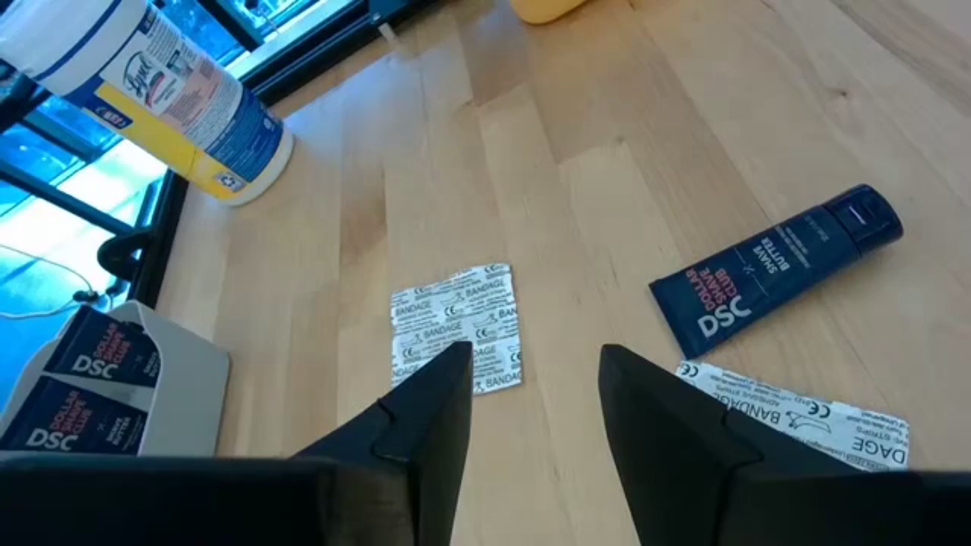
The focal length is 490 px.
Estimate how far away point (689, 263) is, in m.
0.26
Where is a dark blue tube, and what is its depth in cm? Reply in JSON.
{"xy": [719, 294], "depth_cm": 23.4}
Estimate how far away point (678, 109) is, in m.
0.31
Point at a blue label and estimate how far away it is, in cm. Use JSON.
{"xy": [245, 146], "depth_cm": 46.8}
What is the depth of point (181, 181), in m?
0.59
